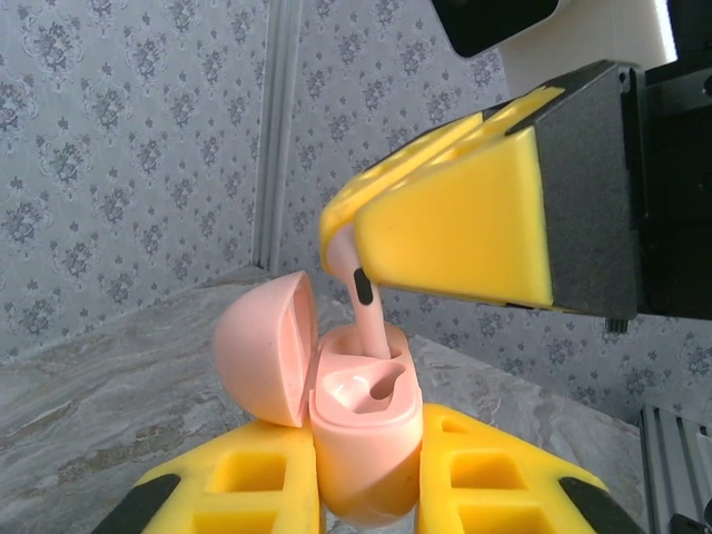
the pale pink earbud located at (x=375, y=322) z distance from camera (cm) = 9.2
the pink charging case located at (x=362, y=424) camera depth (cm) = 6.9
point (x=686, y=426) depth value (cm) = 61.9
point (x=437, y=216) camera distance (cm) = 8.6
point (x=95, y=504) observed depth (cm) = 38.4
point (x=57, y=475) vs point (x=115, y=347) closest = point (x=57, y=475)
